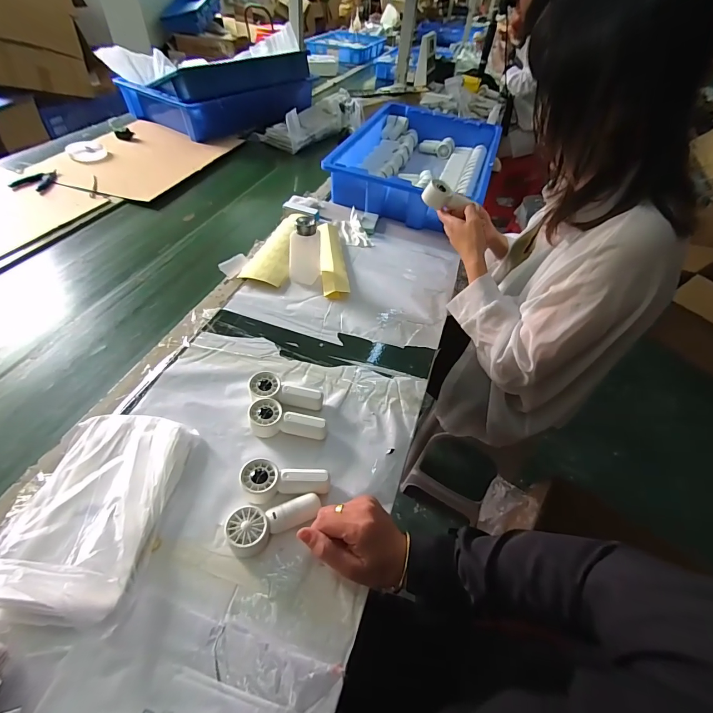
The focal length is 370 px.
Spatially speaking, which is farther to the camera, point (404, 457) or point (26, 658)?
point (404, 457)

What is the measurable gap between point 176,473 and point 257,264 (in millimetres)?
452

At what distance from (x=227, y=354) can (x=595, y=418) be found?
1371 mm

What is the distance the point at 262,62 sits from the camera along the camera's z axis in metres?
1.24

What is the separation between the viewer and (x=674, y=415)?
66.42 inches

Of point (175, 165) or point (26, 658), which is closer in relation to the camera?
point (26, 658)

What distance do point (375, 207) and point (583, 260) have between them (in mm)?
580

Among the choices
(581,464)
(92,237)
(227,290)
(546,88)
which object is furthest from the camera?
(581,464)

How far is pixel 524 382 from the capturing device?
61.4cm

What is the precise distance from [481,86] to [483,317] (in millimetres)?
2007

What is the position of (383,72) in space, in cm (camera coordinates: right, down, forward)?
(15.3, -161.1, 214.1)

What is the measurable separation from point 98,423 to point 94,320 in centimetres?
25.7

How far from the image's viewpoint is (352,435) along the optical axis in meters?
0.53

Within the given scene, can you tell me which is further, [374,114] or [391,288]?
[374,114]

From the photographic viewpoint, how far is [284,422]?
0.51 metres

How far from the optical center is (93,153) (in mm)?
1100

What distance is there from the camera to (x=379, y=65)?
7.008 feet

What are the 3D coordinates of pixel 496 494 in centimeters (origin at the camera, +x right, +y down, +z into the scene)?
(35.3, 34.9, 91.9)

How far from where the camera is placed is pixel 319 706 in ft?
1.09

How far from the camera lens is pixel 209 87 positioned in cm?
116.9

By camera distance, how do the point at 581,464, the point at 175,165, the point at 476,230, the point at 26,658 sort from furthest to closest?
the point at 581,464 → the point at 175,165 → the point at 476,230 → the point at 26,658

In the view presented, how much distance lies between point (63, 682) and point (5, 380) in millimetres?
457

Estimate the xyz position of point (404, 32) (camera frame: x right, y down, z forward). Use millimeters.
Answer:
(177, -1202, 1404)
